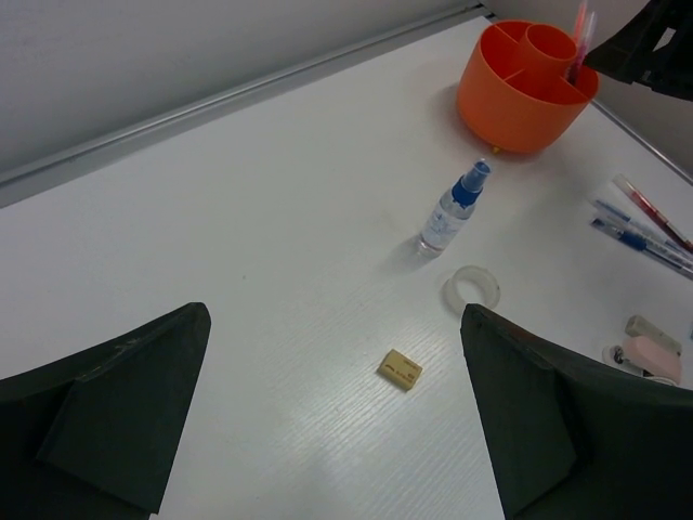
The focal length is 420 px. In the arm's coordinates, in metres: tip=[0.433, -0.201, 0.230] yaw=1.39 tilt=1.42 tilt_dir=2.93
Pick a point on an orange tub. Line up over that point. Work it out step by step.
Orange tub: at (518, 103)
Where the gripper would land: (298, 426)
Gap right in the picture ≈ 0.214 m
Gap up in the picture ≈ 0.321 m
Picture right, in the arm's axes = (cos(yaw), sin(yaw)) = (cos(1.39), sin(1.39)) = (0.180, 0.984)
Picture up, in the arm's axes = (-sin(yaw), cos(yaw)) = (-0.984, 0.180)
Move = gap right · picture right + gap up · picture up = 0.214 · (0.180, 0.984) + 0.321 · (-0.984, 0.180) = (-0.277, 0.268) m
Goal = tip + move = (0.433, -0.201) + (-0.277, 0.268) = (0.156, 0.067) m
Distance to move = √((-0.277)² + 0.268²) = 0.385 m
Lined up already (within 0.02 m)? 0.385 ≥ 0.02, so no
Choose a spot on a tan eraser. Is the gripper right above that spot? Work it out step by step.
Tan eraser: at (397, 368)
Where the gripper would land: (298, 426)
Gap right in the picture ≈ 0.083 m
Gap up in the picture ≈ 0.048 m
Picture right, in the arm's axes = (cos(yaw), sin(yaw)) = (cos(1.39), sin(1.39)) = (0.180, 0.984)
Picture up, in the arm's axes = (-sin(yaw), cos(yaw)) = (-0.984, 0.180)
Move = gap right · picture right + gap up · picture up = 0.083 · (0.180, 0.984) + 0.048 · (-0.984, 0.180) = (-0.032, 0.090) m
Goal = tip + move = (0.433, -0.201) + (-0.032, 0.090) = (0.401, -0.111) m
Distance to move = √((-0.032)² + 0.090²) = 0.096 m
Lined up (within 0.02 m)? 0.096 ≥ 0.02, so no
